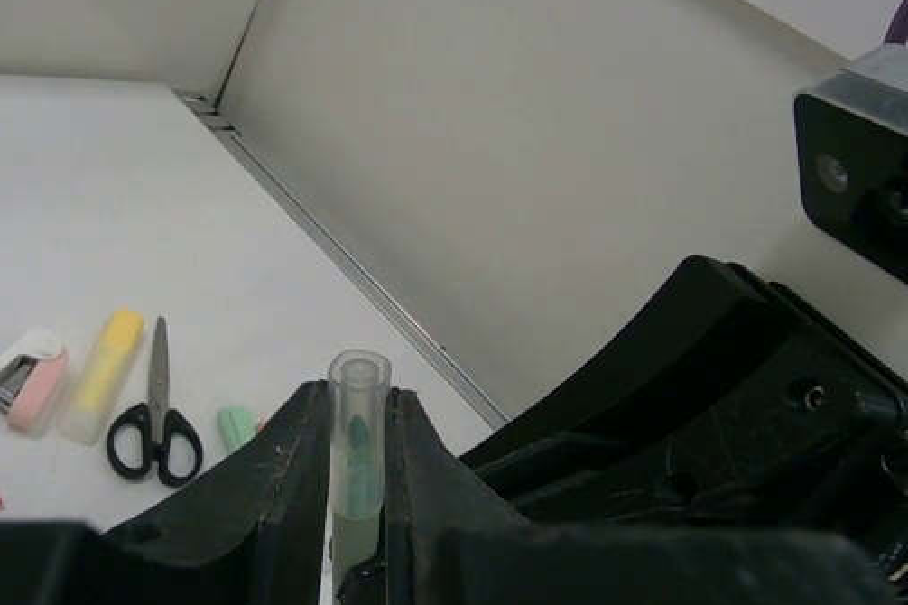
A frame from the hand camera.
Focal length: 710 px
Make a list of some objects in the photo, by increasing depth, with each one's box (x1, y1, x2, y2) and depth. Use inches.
black scissors: [107, 318, 204, 488], 19.1 in
yellow glue stick: [60, 309, 144, 444], 19.1 in
green highlighter: [217, 406, 258, 455], 20.0 in

